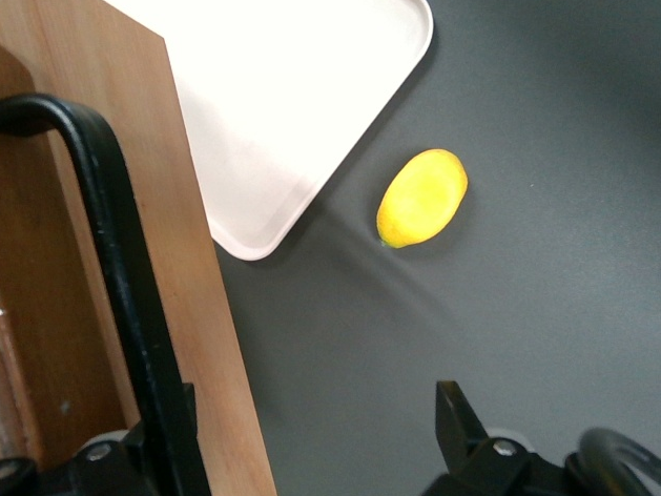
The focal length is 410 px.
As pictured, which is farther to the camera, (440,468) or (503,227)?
(440,468)

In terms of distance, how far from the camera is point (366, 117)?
0.344m

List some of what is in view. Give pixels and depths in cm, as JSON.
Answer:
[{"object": "thin black bar handle", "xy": [123, 280], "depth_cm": 10.2}]

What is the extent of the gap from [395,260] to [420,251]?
2.3 centimetres

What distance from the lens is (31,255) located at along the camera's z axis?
0.381ft

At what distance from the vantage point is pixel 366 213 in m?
0.359

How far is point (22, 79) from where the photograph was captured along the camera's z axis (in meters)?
0.127

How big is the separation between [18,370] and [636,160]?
38.5 centimetres

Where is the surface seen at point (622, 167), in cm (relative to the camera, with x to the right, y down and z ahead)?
(22.6, -6.2, 30.6)

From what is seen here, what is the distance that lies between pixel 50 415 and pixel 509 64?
0.355 metres

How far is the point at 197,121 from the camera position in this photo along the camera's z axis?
0.382 metres

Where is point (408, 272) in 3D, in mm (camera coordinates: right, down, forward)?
(69, 22, 357)

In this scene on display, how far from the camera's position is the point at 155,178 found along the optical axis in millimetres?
176

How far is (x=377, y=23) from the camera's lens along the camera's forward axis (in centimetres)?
33.3

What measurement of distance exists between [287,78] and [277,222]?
0.127m

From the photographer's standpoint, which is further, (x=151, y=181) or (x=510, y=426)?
(x=510, y=426)

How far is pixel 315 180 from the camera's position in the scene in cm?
36.2

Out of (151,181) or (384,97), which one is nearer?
(151,181)
